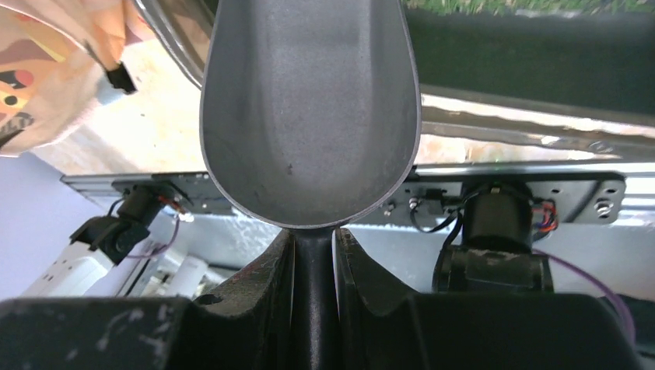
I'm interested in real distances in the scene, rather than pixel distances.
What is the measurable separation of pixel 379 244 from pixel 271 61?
1.393 ft

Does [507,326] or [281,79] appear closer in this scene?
[507,326]

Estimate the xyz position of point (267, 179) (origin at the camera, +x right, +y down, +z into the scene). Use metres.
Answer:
(-0.025, -0.002, 0.140)

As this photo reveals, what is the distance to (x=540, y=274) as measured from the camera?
0.247 m

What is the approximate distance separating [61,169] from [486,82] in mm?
861

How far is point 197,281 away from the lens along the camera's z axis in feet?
3.222

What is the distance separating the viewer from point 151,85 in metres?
0.390

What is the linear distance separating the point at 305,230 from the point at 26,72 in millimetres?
307

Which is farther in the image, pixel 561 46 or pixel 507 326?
pixel 561 46

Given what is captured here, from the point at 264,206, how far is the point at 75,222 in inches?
36.05

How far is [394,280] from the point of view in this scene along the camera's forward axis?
8.6 centimetres

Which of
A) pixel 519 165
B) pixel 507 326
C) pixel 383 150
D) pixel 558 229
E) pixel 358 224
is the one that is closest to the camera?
pixel 507 326

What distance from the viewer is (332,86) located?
0.148 meters

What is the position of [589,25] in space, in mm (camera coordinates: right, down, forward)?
(156, -95, 199)

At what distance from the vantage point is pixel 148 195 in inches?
24.79

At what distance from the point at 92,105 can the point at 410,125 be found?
0.180 m

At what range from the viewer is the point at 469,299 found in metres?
0.033

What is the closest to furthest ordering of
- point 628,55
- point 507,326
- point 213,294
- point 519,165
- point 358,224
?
point 507,326 < point 213,294 < point 628,55 < point 519,165 < point 358,224

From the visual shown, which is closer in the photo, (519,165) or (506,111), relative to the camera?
(506,111)

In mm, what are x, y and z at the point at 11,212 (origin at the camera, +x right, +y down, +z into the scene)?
(-681, 59, 716)

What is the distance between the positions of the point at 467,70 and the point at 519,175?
16.1 centimetres

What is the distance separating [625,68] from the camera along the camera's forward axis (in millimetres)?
188

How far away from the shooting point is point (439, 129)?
0.213 meters
